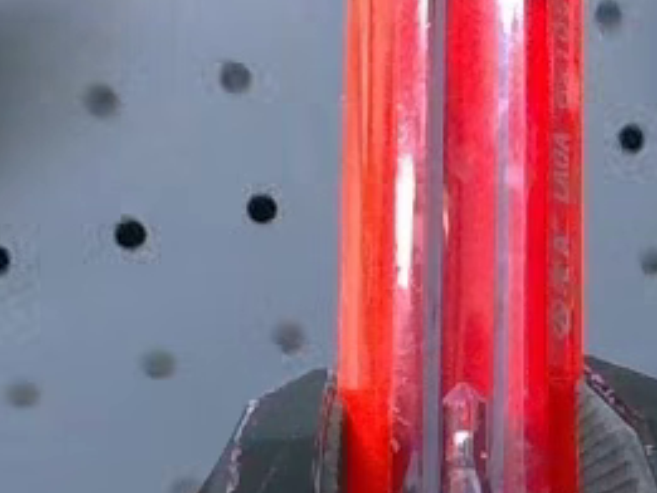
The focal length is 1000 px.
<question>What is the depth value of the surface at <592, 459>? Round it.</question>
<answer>Close to 9 centimetres.</answer>
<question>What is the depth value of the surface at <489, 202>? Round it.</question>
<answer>Close to 9 centimetres.</answer>
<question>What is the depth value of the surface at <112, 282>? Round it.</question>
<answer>Close to 20 centimetres.</answer>
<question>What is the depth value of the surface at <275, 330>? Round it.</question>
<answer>Close to 20 centimetres.</answer>
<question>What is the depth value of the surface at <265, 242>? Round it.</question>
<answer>Close to 20 centimetres.</answer>
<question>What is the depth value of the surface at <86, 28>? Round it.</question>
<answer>Close to 20 centimetres.</answer>
